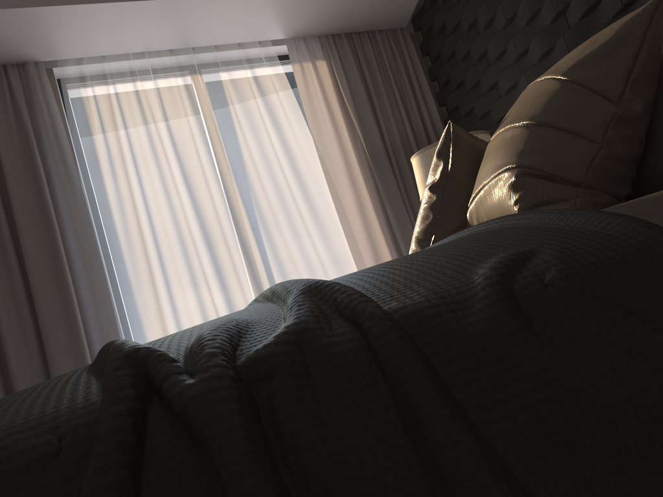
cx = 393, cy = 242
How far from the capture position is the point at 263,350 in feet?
1.22

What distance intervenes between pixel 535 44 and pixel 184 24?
207 centimetres

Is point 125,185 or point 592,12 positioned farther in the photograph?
point 125,185

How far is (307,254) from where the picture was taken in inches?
147

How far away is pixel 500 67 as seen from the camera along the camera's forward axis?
10.7 ft

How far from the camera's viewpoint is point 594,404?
1.20 feet

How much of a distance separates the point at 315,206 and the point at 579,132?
2790 millimetres

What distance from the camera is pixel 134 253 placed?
332cm

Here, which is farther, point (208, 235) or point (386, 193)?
point (386, 193)

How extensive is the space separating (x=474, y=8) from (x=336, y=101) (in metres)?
1.16

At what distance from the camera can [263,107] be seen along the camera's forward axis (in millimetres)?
3868

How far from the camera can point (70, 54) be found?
336cm

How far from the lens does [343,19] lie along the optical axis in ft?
12.9

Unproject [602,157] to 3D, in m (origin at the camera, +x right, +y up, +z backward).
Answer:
(0.43, 0.18, -1.17)

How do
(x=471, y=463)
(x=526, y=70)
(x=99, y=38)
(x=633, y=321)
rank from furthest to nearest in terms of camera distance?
1. (x=99, y=38)
2. (x=526, y=70)
3. (x=633, y=321)
4. (x=471, y=463)

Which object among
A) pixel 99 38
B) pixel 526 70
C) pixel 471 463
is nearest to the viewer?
pixel 471 463

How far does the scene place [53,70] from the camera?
3465 mm

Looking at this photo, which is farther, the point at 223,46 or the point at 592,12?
the point at 223,46

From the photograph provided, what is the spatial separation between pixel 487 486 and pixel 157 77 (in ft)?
12.4

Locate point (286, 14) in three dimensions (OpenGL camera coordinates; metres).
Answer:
(-0.69, 1.46, -3.64)

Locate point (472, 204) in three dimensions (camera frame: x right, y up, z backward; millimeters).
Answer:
(202, 99, -1457)

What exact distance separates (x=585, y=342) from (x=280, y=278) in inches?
134

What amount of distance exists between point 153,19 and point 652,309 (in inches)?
139
